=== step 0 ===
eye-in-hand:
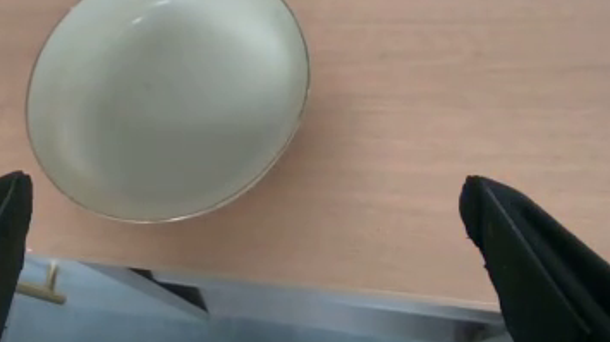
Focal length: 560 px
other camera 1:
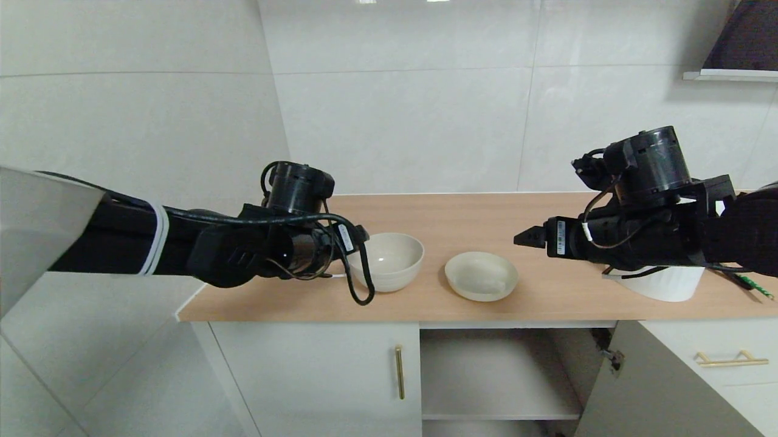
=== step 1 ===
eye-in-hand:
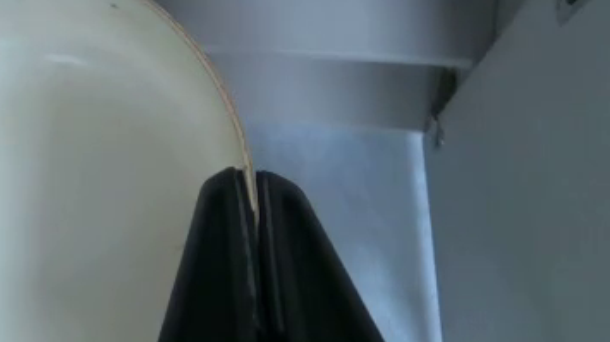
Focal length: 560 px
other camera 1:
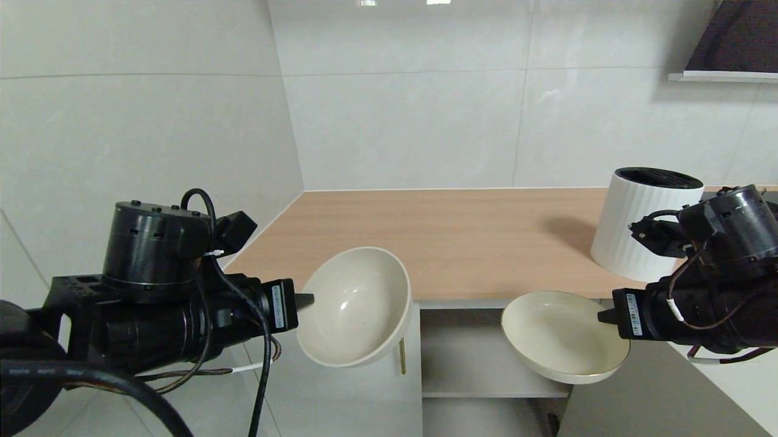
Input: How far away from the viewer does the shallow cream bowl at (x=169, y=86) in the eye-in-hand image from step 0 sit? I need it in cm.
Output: 29.1 centimetres.
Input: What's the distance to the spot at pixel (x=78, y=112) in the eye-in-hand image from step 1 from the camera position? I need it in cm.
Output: 15.7 centimetres.
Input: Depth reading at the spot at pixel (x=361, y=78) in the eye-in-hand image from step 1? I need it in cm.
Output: 84.5 centimetres.
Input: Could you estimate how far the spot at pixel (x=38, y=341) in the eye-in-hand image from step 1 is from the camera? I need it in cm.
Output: 14.9 centimetres.
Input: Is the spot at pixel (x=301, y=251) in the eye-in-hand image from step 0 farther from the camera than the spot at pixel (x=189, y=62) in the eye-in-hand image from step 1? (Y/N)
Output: Y.
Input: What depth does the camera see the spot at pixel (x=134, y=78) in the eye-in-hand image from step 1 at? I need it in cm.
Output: 15.3 centimetres.
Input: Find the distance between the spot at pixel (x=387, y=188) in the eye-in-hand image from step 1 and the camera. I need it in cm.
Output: 95.9 centimetres.
